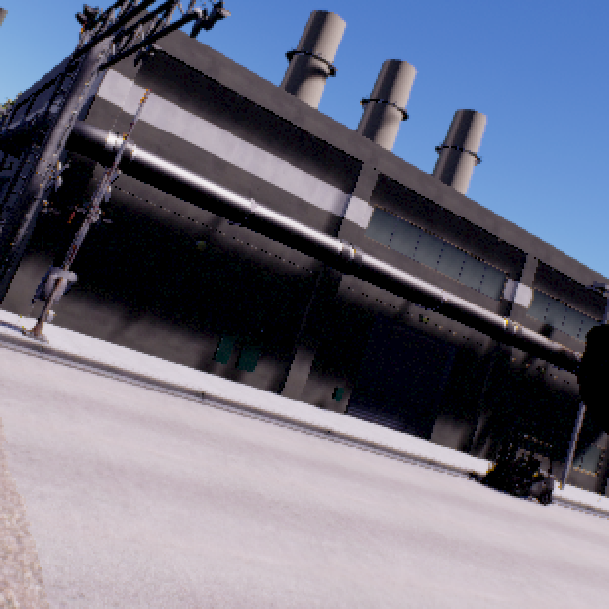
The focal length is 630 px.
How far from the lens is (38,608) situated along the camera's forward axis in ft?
21.0

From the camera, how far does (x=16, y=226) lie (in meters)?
17.2

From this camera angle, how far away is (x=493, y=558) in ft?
51.1

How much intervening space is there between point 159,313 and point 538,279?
20.0 m

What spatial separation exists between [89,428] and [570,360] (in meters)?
26.6

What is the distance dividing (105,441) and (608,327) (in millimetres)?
10062

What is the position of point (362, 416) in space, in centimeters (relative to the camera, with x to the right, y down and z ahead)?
(239, 444, 2887)

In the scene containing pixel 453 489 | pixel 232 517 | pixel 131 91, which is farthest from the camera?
pixel 453 489

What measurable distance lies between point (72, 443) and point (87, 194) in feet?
37.8

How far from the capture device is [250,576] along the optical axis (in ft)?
30.1

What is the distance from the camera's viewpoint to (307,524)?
12362 millimetres

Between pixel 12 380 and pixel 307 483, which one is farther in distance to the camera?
pixel 307 483

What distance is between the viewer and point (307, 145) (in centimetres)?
2466

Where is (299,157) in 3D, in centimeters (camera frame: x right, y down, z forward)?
(-24, -596, 2457)

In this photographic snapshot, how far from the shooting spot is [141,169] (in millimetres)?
19899

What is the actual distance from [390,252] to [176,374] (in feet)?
37.1

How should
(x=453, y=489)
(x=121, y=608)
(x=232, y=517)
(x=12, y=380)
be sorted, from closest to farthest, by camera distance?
(x=121, y=608)
(x=232, y=517)
(x=12, y=380)
(x=453, y=489)

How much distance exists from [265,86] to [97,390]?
13.0m

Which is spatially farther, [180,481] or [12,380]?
[12,380]

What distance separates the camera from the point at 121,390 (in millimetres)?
16868

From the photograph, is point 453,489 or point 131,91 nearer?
point 131,91

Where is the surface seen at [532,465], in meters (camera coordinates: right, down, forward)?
(8.85, 5.93, 27.24)

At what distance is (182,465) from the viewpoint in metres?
12.7
